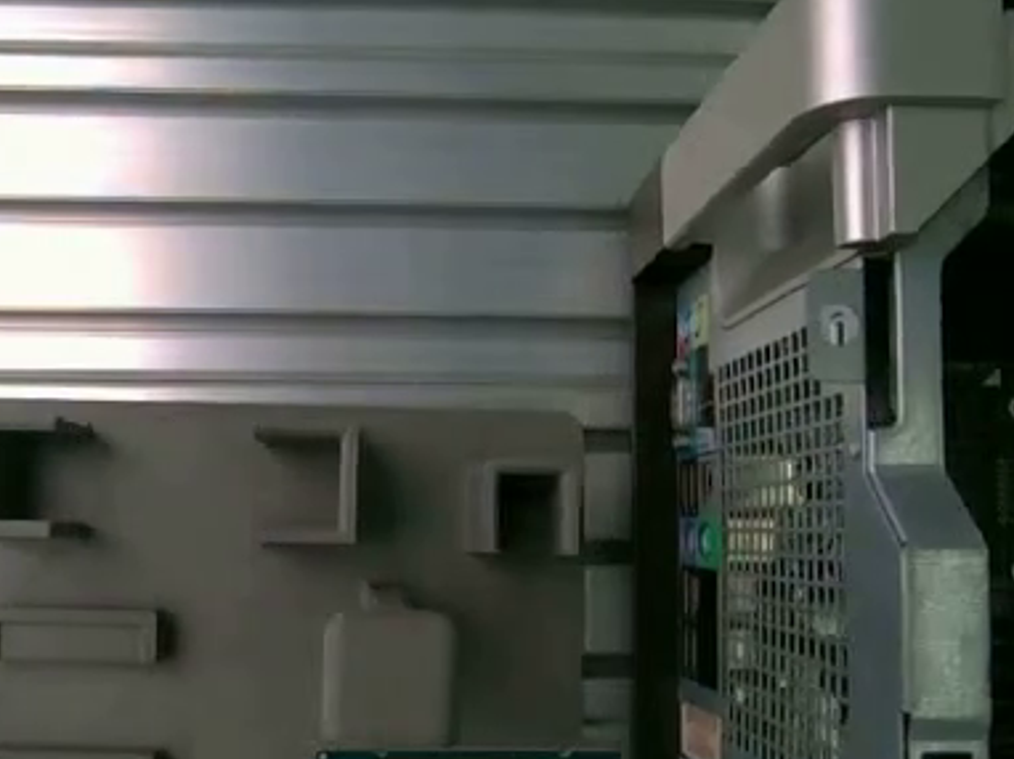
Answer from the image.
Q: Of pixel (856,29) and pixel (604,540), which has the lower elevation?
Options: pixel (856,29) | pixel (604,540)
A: pixel (604,540)
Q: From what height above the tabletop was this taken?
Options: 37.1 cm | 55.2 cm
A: 37.1 cm
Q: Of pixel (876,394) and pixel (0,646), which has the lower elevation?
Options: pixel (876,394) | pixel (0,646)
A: pixel (0,646)
